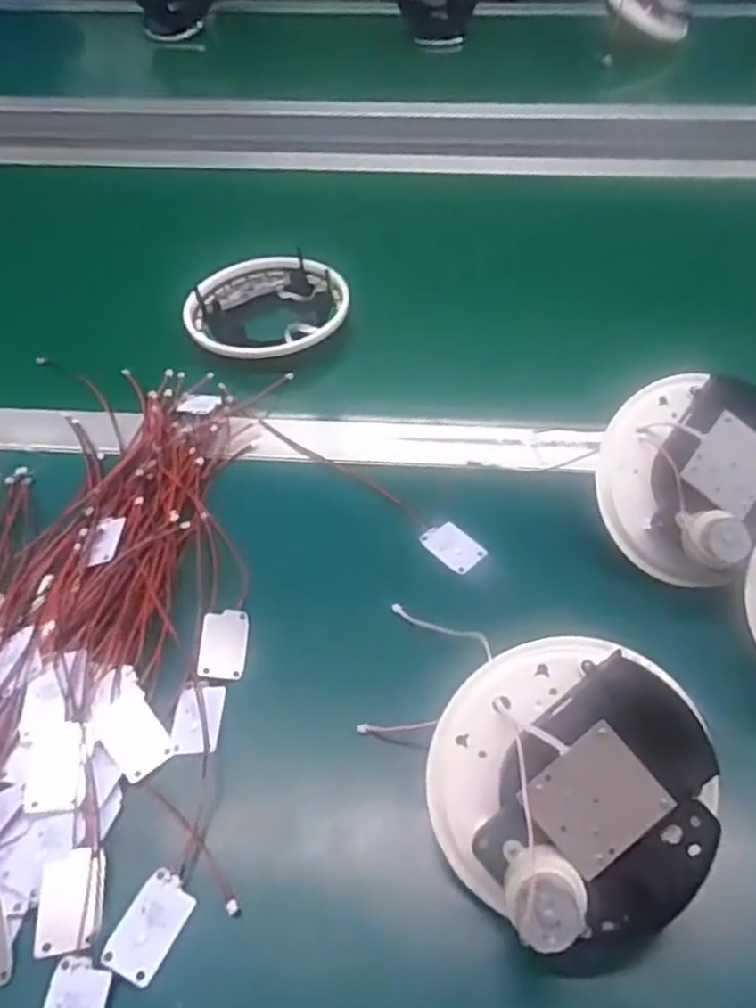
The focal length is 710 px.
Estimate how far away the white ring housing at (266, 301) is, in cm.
60.8
